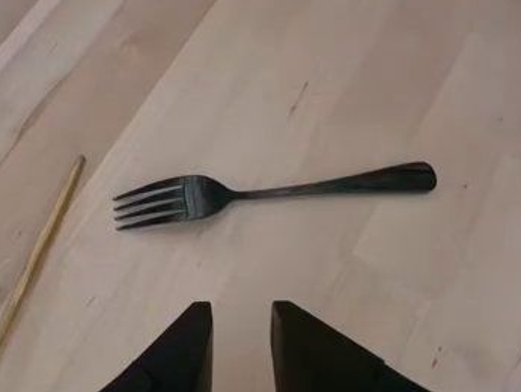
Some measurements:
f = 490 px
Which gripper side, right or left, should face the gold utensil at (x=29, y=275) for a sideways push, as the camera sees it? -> left
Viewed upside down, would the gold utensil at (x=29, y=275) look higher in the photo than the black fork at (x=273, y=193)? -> yes
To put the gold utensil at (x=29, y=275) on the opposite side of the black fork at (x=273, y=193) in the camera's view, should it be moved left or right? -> right
